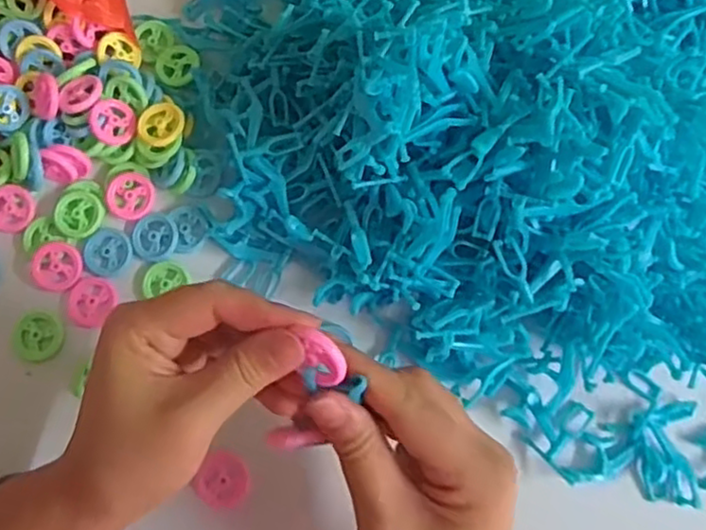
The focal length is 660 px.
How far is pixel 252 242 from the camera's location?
1.324 feet

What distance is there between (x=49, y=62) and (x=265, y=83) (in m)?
0.144

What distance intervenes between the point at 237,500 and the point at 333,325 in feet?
0.363

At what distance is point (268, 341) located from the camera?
0.901 ft

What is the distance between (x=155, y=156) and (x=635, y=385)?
31.4 centimetres

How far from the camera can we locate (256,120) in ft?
1.247

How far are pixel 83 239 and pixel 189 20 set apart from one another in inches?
6.54

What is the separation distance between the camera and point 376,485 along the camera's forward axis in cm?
29.0

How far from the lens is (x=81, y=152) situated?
1.270 feet

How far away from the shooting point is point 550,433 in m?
0.410

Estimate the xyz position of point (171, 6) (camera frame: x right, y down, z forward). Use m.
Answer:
(-0.128, -0.182, 0.431)

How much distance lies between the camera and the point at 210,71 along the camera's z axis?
408mm

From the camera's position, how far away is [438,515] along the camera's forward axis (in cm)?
28.8

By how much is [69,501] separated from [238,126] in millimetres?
211

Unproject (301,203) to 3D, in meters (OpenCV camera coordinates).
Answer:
(-0.033, -0.038, 0.391)

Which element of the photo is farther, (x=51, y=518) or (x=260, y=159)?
(x=260, y=159)

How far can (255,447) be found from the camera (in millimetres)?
407

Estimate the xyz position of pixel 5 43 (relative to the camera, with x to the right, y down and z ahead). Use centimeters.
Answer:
(-22.8, -14.4, 38.8)

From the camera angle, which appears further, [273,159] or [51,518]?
[273,159]

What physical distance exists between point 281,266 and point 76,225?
0.426ft
